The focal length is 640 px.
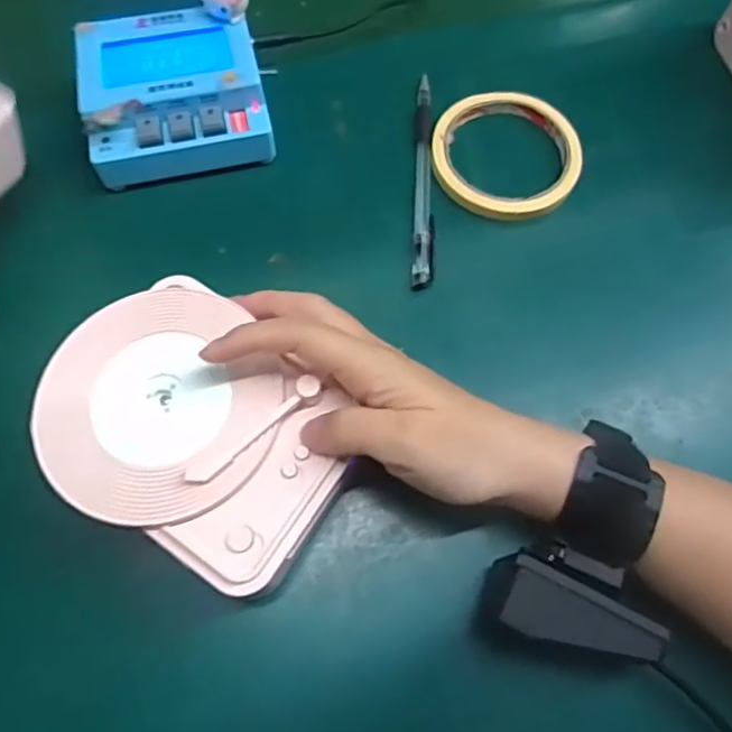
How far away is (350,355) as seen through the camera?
10.53 inches

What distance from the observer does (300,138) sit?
0.39 metres

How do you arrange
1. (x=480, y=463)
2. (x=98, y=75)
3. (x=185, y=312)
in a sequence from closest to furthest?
(x=480, y=463) → (x=185, y=312) → (x=98, y=75)

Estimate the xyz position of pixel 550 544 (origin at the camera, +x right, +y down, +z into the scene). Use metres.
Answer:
(0.079, 0.073, 0.283)

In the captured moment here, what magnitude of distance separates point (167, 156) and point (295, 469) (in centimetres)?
19.7

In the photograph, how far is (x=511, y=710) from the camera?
0.32 meters

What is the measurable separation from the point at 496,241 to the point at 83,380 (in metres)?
0.23

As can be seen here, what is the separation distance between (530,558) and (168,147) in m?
0.28

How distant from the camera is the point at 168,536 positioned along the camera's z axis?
0.900 ft

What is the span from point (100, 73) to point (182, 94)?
0.169 ft

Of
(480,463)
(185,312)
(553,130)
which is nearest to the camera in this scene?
(480,463)

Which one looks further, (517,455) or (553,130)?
(553,130)

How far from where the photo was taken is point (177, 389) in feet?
0.95

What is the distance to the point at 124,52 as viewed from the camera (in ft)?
1.18

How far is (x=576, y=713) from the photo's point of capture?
0.31 meters

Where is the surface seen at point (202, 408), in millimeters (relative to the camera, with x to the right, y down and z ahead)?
(-71, 16, 288)

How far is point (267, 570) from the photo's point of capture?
0.888ft

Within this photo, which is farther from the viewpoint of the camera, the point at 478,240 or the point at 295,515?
the point at 478,240

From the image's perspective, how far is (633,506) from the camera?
0.27 meters

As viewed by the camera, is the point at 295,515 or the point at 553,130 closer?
the point at 295,515

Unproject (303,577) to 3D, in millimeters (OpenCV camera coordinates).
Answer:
(-28, 95, 319)

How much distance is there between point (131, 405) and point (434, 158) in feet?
0.73

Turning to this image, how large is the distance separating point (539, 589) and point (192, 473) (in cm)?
14.9
